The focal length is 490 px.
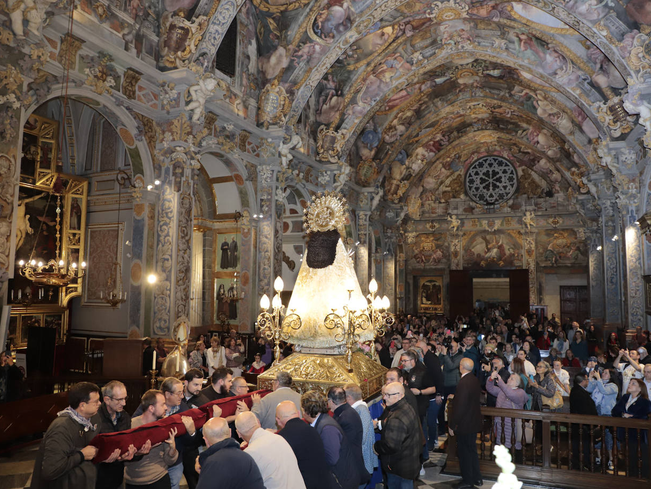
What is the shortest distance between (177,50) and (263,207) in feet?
15.9

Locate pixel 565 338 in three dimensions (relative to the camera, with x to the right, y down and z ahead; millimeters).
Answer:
(6627, 2584, 13262)

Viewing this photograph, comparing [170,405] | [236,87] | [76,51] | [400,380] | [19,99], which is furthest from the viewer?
[236,87]

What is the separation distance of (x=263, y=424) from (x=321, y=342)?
1.80 m

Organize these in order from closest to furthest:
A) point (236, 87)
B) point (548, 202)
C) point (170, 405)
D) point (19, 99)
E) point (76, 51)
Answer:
point (170, 405) < point (19, 99) < point (76, 51) < point (236, 87) < point (548, 202)

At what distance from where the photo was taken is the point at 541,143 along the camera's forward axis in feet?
71.9

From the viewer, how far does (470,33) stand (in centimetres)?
1550

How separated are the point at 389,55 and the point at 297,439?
15025 mm

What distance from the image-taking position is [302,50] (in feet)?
44.7

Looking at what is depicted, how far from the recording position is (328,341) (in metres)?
6.27

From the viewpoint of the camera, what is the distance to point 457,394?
5655 millimetres

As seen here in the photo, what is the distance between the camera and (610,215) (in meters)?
18.3

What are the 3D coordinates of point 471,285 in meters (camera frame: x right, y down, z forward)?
(7.69, 2.18, 25.50)

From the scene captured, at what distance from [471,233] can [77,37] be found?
70.5 ft

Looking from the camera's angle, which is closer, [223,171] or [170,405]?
[170,405]

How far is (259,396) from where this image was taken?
528cm

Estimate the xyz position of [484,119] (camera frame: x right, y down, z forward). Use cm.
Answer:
(744, -583, 2249)

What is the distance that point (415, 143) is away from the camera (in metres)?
22.7

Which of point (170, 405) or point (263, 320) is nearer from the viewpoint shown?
point (170, 405)

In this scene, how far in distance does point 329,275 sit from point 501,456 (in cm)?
497

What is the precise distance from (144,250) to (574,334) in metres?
10.6

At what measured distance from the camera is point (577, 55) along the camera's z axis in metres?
14.1

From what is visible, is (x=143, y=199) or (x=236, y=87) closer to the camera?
(x=143, y=199)
